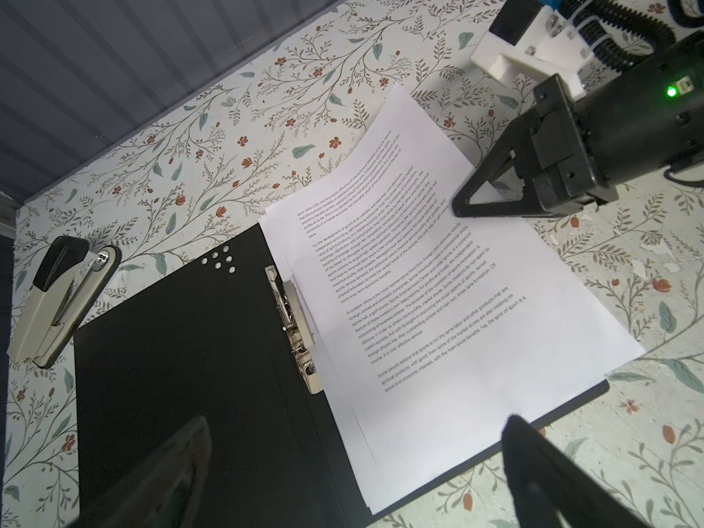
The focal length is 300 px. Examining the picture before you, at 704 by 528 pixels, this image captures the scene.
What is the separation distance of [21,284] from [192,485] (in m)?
0.559

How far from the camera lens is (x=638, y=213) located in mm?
271

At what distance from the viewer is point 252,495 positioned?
265 mm

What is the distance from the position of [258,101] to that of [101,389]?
40.6 cm

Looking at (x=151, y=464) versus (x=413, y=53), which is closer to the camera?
(x=151, y=464)

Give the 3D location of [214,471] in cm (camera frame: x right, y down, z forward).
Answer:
(-13.0, 18.3, 28.0)

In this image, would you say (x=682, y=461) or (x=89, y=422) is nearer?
(x=682, y=461)

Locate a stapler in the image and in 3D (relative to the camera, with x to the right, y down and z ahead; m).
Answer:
(60, 297), at (-0.354, 0.038, 0.361)

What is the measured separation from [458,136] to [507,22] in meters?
0.141

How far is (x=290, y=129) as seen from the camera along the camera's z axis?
414 mm

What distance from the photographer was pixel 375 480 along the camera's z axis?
9.69 inches

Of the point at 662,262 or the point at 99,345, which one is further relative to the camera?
the point at 99,345

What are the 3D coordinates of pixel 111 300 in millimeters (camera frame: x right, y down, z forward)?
(-312, 44, 386)

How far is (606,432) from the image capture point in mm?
224

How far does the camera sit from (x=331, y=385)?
11.00 inches

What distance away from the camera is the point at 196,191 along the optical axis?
1.366 ft

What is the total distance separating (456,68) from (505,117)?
3.84 inches

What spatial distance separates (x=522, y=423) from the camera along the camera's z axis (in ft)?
0.286
